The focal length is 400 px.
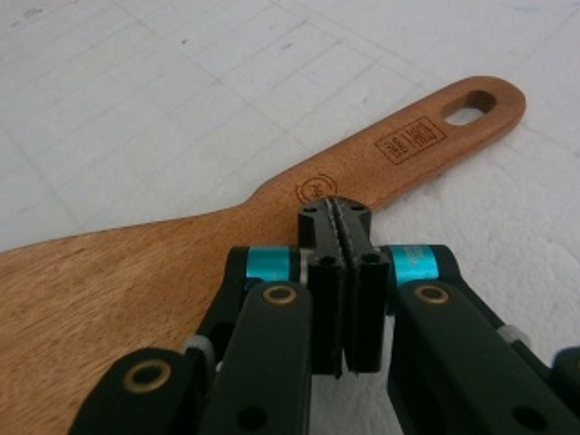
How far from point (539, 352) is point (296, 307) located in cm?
6.8

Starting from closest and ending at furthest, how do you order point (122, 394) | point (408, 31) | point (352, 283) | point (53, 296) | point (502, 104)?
point (122, 394), point (352, 283), point (53, 296), point (502, 104), point (408, 31)

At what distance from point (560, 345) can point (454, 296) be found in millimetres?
50

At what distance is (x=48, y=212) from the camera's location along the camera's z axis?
12.5cm

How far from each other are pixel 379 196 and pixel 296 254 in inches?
1.38

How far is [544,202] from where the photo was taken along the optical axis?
11.3 centimetres

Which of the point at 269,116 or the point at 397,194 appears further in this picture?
the point at 269,116

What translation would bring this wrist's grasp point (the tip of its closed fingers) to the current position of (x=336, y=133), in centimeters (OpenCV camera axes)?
(0.7, -3.5, 2.0)

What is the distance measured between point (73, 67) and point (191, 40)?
0.050 meters

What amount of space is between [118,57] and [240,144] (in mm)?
74

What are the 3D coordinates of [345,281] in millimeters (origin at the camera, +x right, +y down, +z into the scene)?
(10, 12, 73)

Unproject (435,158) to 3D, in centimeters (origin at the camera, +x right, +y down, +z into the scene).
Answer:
(4.3, -1.7, 11.5)

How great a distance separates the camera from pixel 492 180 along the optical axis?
0.118m

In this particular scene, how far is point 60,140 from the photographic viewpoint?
0.462ft

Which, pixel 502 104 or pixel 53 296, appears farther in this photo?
pixel 502 104

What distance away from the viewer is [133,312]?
90 millimetres

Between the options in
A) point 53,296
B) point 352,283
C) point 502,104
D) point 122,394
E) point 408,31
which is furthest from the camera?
point 408,31

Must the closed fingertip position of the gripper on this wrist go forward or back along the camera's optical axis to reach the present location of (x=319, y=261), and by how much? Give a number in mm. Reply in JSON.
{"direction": "back", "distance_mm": 41}

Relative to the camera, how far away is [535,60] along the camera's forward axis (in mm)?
142

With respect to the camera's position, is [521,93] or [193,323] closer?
[193,323]

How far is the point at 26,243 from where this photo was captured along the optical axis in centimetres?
12.0

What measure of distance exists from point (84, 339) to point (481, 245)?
10.3 cm

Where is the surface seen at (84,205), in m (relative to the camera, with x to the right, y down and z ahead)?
(-0.066, -0.004, 0.126)

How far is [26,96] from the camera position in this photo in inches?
6.08

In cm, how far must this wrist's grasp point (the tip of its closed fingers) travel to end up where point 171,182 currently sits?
5.3

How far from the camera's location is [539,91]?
0.134m

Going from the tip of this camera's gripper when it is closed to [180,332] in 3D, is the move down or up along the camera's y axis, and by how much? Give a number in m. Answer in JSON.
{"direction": "down", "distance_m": 0.019}
